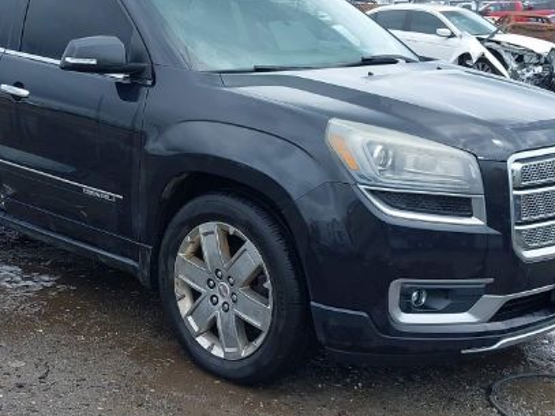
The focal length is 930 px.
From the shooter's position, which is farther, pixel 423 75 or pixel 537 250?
pixel 423 75

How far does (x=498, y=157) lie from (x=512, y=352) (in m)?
1.39

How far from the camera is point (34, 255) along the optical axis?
19.9 feet

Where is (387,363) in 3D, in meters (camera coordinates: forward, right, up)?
(3.79, 0.45, -0.63)

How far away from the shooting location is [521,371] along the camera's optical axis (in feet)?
14.8

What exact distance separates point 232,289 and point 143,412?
0.65 m

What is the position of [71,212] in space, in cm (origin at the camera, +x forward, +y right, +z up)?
(473, -106, -2)

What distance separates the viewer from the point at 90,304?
5.13 m

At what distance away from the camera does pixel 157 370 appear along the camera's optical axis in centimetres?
427

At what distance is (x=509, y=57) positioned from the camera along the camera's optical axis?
1518 cm

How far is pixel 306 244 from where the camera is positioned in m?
3.74

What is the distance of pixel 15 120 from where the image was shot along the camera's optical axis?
4904 millimetres

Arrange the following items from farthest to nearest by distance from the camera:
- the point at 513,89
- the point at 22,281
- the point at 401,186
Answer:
the point at 22,281 → the point at 513,89 → the point at 401,186

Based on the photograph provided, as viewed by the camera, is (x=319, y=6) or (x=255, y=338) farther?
(x=319, y=6)

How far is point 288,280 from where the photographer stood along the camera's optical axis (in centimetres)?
382

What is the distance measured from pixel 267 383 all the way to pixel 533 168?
56.7 inches

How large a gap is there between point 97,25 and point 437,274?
2.15 m

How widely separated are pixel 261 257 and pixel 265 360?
0.45m

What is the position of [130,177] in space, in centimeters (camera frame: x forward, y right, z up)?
(437, -70, 14)

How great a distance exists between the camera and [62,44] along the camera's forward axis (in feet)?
15.7

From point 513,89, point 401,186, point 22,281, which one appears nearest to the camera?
point 401,186

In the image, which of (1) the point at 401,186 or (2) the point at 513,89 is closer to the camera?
(1) the point at 401,186

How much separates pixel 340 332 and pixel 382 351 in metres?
0.18
